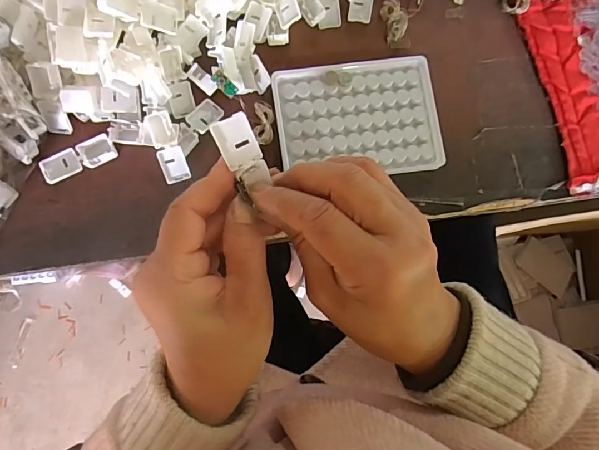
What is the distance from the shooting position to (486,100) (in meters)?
0.377

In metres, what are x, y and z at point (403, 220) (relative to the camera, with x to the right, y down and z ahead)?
(0.049, -0.002, 0.206)

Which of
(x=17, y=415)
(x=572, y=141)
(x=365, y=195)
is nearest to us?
(x=365, y=195)

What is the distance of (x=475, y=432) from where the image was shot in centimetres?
23.4

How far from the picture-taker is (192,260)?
8.24 inches

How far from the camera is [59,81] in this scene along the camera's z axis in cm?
31.9

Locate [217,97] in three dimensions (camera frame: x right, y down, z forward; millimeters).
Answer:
(-68, -106, 352)

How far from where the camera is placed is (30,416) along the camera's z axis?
1.013 meters

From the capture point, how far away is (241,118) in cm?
21.7

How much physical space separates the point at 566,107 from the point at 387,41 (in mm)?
165

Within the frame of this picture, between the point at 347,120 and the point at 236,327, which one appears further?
the point at 347,120

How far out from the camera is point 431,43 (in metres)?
0.376

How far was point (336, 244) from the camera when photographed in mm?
200

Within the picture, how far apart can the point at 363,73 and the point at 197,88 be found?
13.6 centimetres

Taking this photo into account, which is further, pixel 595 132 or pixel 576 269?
pixel 576 269

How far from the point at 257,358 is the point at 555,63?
357mm

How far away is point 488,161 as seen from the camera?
0.371 meters

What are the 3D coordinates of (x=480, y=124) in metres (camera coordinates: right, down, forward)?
(0.156, -0.087, 0.373)

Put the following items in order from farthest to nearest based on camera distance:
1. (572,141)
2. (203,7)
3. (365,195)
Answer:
(572,141) > (203,7) > (365,195)

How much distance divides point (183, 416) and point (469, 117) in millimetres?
321

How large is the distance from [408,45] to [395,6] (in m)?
0.033

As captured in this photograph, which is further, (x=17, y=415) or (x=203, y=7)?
(x=17, y=415)

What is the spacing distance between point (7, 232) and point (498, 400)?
36.5 centimetres
